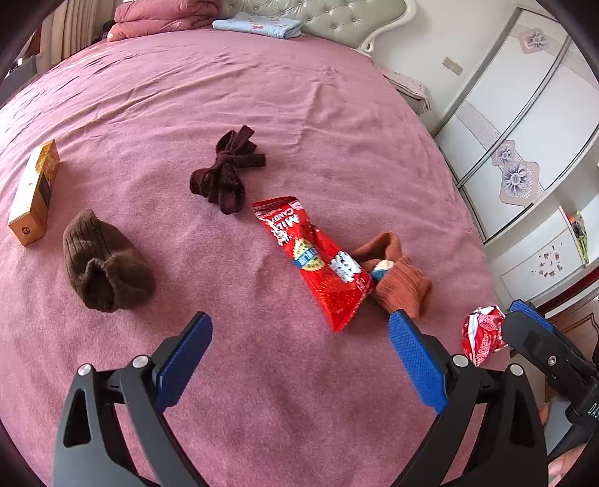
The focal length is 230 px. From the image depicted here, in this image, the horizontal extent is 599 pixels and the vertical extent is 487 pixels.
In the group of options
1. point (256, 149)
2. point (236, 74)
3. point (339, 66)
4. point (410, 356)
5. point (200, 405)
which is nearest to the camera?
point (410, 356)

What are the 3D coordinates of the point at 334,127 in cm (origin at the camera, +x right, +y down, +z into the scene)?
(5.1, -18.9, 31.7)

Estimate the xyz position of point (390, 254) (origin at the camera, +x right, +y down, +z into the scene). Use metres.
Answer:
(0.070, 0.003, 0.171)

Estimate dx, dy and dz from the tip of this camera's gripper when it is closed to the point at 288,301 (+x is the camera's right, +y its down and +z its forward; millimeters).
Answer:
(-8, 1, 29)

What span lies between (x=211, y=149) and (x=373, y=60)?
1814 millimetres

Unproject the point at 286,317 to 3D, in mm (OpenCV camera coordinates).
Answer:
(-9, 46, 153)

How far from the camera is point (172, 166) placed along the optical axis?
0.192 metres

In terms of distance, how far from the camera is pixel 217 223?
0.175m

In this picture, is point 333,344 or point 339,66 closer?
point 333,344

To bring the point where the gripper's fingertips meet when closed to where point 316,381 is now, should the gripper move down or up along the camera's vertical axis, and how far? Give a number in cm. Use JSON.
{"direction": "down", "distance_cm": 5.2}

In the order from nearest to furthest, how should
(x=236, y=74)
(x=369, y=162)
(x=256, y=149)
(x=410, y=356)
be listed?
(x=410, y=356), (x=256, y=149), (x=369, y=162), (x=236, y=74)

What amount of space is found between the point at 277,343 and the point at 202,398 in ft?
0.203

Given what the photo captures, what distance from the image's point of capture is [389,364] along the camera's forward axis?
154 mm

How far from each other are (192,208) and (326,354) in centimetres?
15.4

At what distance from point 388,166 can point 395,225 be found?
0.397 ft

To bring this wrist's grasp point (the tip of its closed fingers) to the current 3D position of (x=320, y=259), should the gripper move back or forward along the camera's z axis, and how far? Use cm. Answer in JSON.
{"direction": "forward", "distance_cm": 3.0}

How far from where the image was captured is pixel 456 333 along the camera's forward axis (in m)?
0.193

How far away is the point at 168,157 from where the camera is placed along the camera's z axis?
19.5 centimetres

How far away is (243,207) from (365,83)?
708 millimetres

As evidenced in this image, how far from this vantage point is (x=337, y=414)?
0.125 metres

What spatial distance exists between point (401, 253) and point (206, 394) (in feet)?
0.573

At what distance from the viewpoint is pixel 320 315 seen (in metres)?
0.159

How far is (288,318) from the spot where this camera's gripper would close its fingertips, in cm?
2.6

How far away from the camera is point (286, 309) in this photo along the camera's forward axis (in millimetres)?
156

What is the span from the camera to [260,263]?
0.553 ft

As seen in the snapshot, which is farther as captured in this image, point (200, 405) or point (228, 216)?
point (228, 216)

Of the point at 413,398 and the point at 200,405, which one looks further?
the point at 413,398
